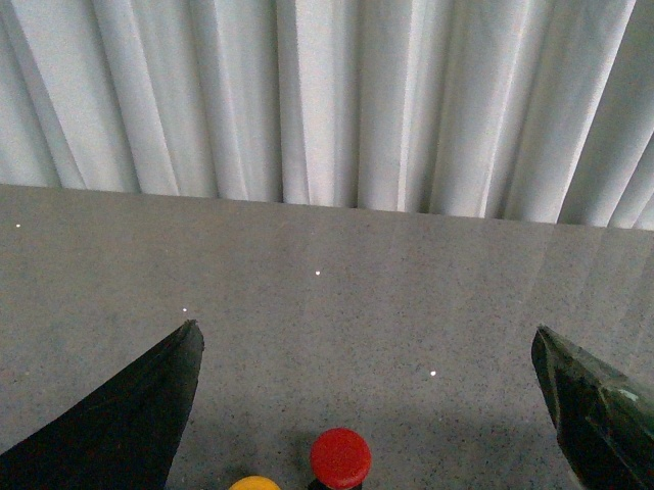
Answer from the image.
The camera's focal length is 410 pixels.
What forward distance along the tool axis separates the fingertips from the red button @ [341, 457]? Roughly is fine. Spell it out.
seven centimetres

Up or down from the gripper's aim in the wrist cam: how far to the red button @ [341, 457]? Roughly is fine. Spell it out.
down by sixteen centimetres

